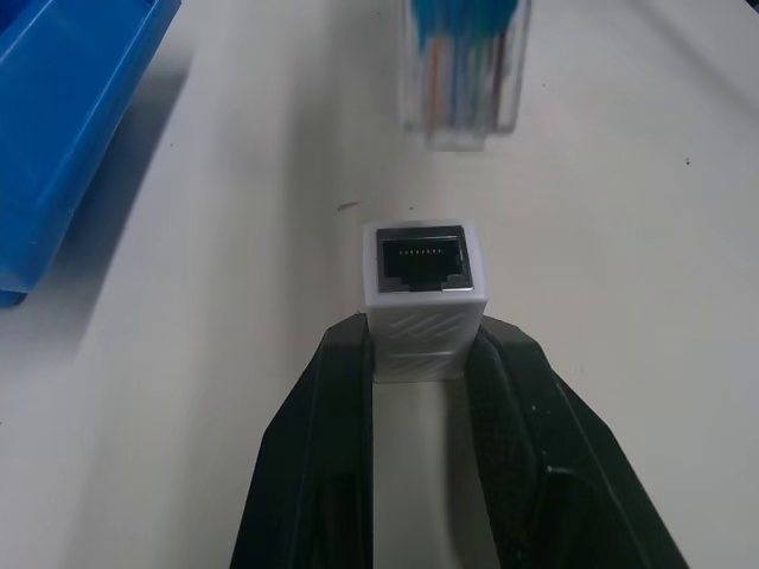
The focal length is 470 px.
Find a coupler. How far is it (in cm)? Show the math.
Location: (423, 298)
Opposite edges: (365, 303), (486, 298)
Apparent size = sqrt((486 - 365)^2 + (303 - 298)^2) = 121 px
True size ≈ 2.0 cm
Distance = focal length * true size / apparent size = 470 * 2.0 / 121 = 7.8 cm
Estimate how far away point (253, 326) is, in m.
0.111
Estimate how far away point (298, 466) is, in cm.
6.1
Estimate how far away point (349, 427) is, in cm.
6.5
